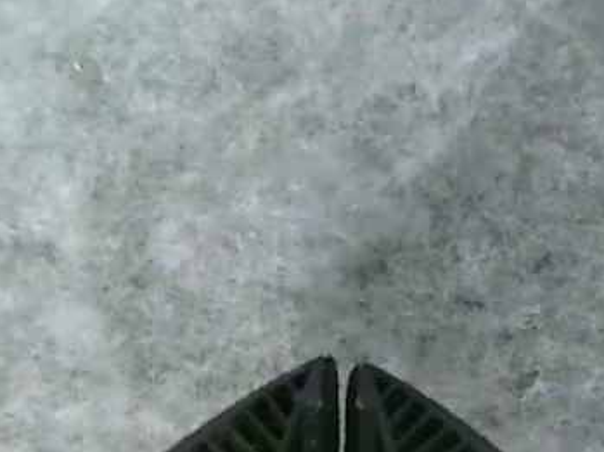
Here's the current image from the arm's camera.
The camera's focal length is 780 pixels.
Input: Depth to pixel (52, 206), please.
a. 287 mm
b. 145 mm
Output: b.
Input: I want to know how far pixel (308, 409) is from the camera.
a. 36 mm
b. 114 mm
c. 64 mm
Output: b.
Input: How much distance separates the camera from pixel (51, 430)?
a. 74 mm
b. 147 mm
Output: b.
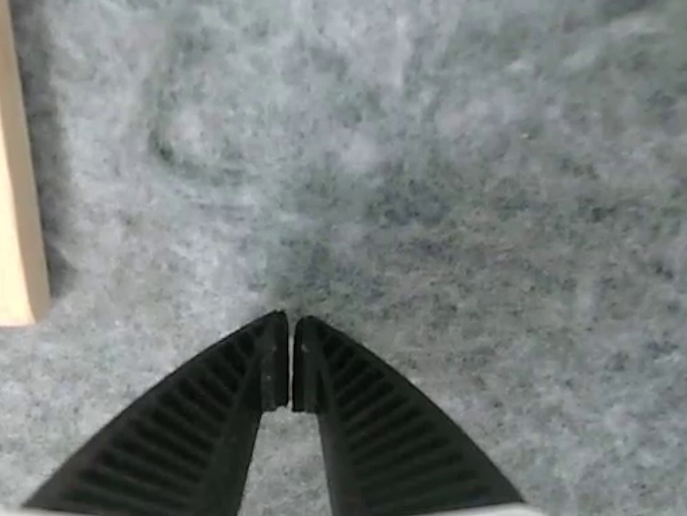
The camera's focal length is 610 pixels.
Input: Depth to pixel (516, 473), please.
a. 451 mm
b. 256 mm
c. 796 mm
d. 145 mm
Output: d.
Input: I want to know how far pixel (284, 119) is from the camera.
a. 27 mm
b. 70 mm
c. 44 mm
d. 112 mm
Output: d.
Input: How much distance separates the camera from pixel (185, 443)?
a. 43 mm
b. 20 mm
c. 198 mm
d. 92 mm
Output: d.
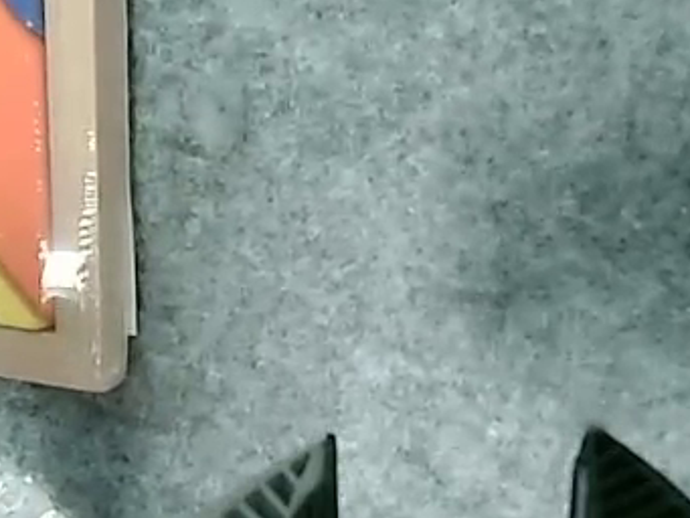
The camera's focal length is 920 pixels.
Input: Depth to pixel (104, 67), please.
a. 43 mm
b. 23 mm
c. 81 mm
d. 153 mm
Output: d.
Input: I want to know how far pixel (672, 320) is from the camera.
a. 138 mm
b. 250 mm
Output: a.
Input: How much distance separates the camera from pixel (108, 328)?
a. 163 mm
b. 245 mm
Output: a.
